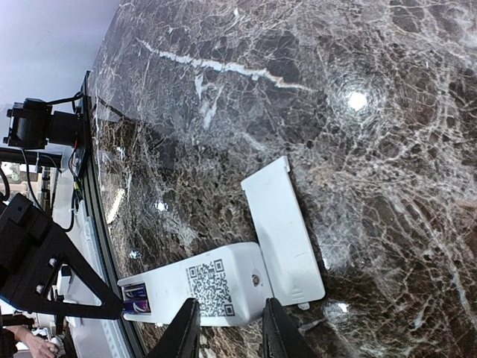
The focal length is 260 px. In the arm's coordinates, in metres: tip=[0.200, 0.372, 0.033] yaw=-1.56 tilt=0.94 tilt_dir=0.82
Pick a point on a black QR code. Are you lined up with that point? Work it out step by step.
Black QR code: pixel (206, 277)
Spot straight below the gripper: (236, 307)
Offset right in the picture ≈ -0.019 m
Offset up in the picture ≈ 0.009 m
Picture right, in the arm's axes = (cos(yaw), sin(yaw)) = (cos(-1.56), sin(-1.56)) = (0.011, -1.000)
Picture up, in the arm's axes = (-sin(yaw), cos(yaw)) = (1.000, 0.011)
Move = offset right × picture right + offset up × picture up = -0.019 × (0.011, -1.000) + 0.009 × (1.000, 0.011) = (0.009, 0.019) m
Target = tip + move = (0.200, 0.372) + (0.009, 0.019) = (0.209, 0.391) m
Distance to move = √(0.009² + 0.019²) = 0.021 m
Lined up (within 0.02 m)? 0.021 ≥ 0.02, so no
